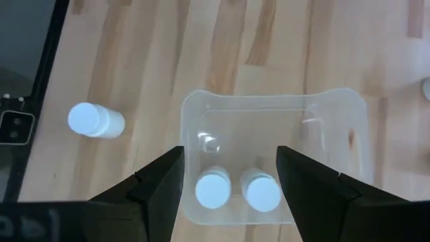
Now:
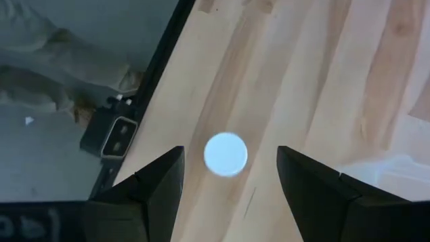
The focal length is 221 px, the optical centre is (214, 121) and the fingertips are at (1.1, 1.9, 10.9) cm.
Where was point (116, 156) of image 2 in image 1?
[16, 144]
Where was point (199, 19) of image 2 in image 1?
[73, 20]
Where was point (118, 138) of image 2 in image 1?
[13, 128]
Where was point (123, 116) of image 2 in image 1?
[10, 109]
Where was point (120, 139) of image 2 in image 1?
[16, 129]
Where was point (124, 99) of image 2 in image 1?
[14, 97]
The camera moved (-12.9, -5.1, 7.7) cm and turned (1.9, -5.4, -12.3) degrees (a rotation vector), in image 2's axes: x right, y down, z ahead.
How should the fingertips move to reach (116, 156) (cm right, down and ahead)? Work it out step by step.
Same point in image 1: (16, 144)
Lens distortion: small
Without the rotation = (16, 144) rotated by (-1.9, 5.4, 12.3) degrees = (49, 112)
Shift in x = 49 - 116 = -67 px
Pixels from centre = 49 - 214 = -165 px
Depth = (focal length * move right - pixels from centre * move ahead) / shift = (221 * (-12.9) - (-165) * 7.7) / (-67) = (-2850.9 - (-1270.5)) / (-67) = -1580.4 / (-67) = 23.6 cm
Right of the camera = (x - centre x) * depth / focal length = (116 - 214) * 23.6 / 221 = -10.5 cm
Down from the camera = (y - centre y) * depth / focal length = (156 - 121) * 23.6 / 221 = 3.7 cm
Offset = (right, down, depth) - fingertips = (-10.5, 3.7, 23.6) - (1.1, 1.9, 10.9) = (-11.6, 1.8, 12.7) cm
Would the fingertips close on that exact spot? no
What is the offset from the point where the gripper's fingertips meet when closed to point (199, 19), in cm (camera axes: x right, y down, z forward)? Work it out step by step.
Same point in image 1: (73, 20)
Lens distortion: small
Without the rotation = (73, 20) rotated by (-1.9, 5.4, 12.3) degrees = (124, 10)
Shift in x = 124 - 199 = -75 px
Pixels from centre = 124 - 214 = -90 px
Depth = (focal length * move right - pixels from centre * move ahead) / shift = (221 * (-12.9) - (-90) * 7.7) / (-75) = (-2850.9 - (-693)) / (-75) = -2157.9 / (-75) = 28.8 cm
Right of the camera = (x - centre x) * depth / focal length = (199 - 214) * 28.8 / 221 = -2.0 cm
Down from the camera = (y - centre y) * depth / focal length = (19 - 121) * 28.8 / 221 = -13.3 cm
Offset = (right, down, depth) - fingertips = (-2.0, -13.3, 28.8) - (1.1, 1.9, 10.9) = (-3.1, -15.2, 17.9) cm
Would the fingertips close on that exact spot? no
